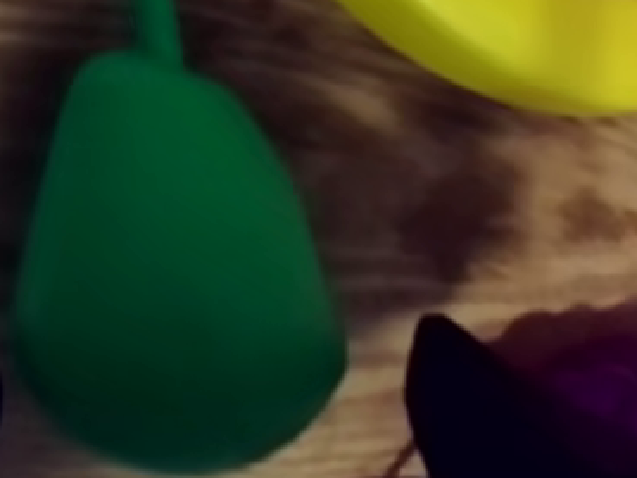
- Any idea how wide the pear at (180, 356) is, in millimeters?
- Around 57 mm
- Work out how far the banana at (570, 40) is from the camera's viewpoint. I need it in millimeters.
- Around 109 mm
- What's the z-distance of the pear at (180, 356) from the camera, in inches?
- Around 4.2 in
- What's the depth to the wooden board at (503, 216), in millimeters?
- Around 158 mm
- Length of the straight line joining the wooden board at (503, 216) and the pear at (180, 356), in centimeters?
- Around 9.4 cm
